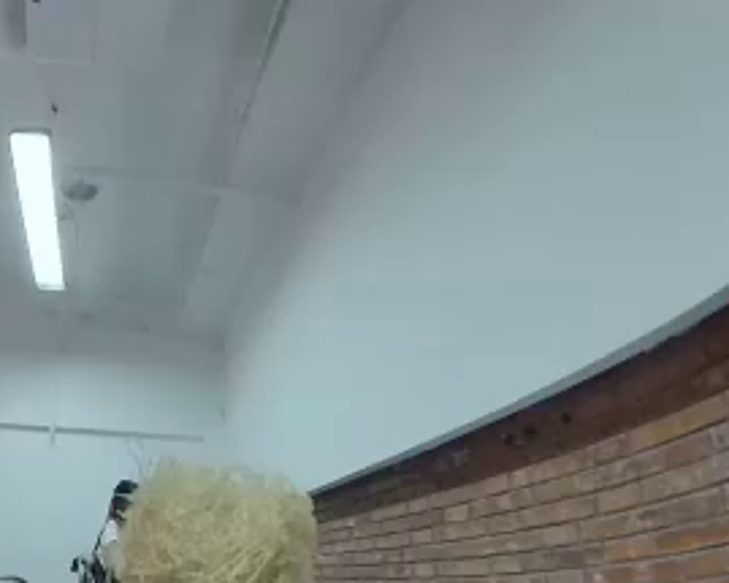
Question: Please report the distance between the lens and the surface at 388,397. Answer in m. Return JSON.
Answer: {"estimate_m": 1.53}

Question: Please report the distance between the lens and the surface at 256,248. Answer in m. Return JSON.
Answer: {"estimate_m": 2.86}

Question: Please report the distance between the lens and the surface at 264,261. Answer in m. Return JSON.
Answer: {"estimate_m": 2.94}

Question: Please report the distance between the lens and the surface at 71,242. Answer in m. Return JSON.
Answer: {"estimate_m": 2.41}

